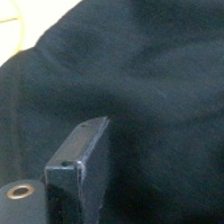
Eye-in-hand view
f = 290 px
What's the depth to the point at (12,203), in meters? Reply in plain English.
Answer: Depth: 0.068 m.
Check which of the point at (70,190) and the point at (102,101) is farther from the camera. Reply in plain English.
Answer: It would be the point at (102,101).
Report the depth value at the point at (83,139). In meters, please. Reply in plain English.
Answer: The depth is 0.091 m.
